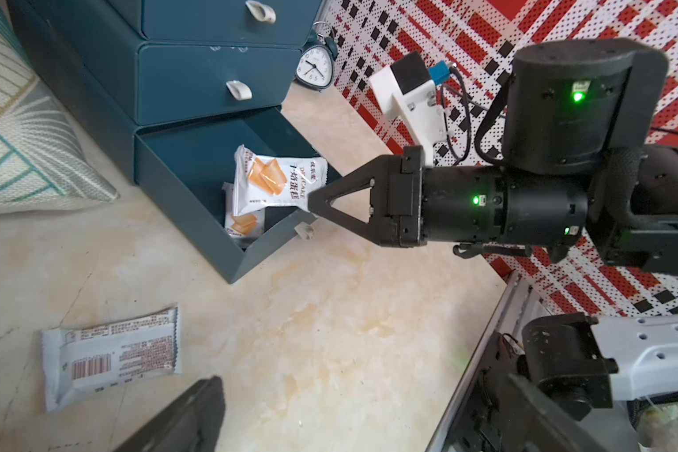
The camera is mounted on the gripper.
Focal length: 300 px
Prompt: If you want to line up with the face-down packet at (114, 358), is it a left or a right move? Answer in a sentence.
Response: Compared with the jaws, the face-down packet at (114, 358) is off to the left.

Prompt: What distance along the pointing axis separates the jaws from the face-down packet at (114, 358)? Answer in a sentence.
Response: Projected onto the approach axis, the distance from the fingertips to the face-down packet at (114, 358) comes to 0.088 meters.

